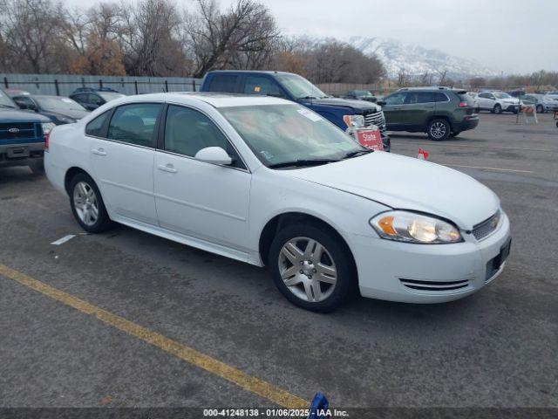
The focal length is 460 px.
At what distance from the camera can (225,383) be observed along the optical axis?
8.93 feet

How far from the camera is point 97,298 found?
3.76 meters

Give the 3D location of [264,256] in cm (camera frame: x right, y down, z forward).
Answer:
(-12, 39, 380)

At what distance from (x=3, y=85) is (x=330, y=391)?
29006mm

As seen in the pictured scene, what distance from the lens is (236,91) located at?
1003cm

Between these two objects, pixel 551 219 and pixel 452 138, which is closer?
pixel 551 219

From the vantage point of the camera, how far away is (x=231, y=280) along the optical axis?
4.14m

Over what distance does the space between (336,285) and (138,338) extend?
1.45 meters

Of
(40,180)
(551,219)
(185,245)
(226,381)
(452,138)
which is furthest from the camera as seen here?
(452,138)

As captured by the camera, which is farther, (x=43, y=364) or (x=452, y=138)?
(x=452, y=138)

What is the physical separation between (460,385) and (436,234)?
0.95m

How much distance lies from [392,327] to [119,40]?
4935 cm

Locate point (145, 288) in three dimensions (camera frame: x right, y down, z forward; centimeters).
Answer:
(-116, 68, 396)

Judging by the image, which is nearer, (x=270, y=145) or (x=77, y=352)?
(x=77, y=352)

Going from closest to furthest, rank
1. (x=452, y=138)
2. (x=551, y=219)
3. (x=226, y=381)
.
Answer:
(x=226, y=381) → (x=551, y=219) → (x=452, y=138)

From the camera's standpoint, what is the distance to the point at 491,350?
120 inches

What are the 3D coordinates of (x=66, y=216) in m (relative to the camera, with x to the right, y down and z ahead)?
(-2.81, 0.10, 6.04)

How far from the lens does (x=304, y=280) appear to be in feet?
11.4

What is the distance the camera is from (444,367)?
288 cm

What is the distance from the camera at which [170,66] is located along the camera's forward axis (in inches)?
1778

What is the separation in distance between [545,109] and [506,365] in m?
35.7

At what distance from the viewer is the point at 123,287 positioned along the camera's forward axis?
3.97m

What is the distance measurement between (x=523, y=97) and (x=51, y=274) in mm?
36370
